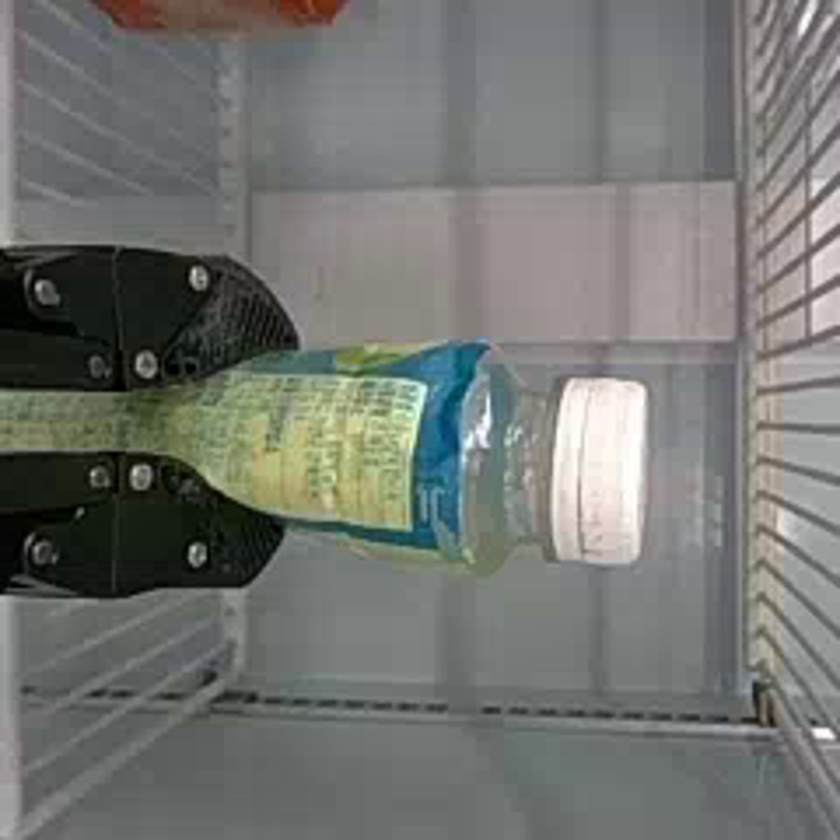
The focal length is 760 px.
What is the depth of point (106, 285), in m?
0.14
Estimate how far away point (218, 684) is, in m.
0.39
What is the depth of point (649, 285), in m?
0.40
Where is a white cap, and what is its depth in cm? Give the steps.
Position in the image: (596, 481)
Endpoints: (598, 379), (598, 561)
Span in the image = 561 - 379 = 182 px
True span: about 3.8 cm
Distance = focal length * true span / span in the image = 760 * 3.8 / 182 = 15.9 cm
